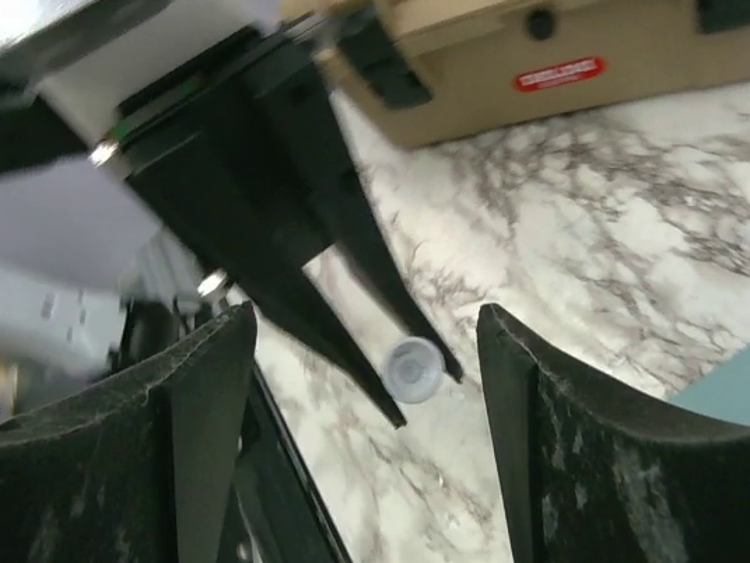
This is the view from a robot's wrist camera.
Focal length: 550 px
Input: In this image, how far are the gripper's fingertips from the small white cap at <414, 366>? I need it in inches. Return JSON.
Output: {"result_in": 1.5}
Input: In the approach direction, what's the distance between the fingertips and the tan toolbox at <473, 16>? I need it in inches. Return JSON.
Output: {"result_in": 12.0}
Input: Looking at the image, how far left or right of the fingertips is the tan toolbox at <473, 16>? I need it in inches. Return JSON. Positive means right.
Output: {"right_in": 2.8}
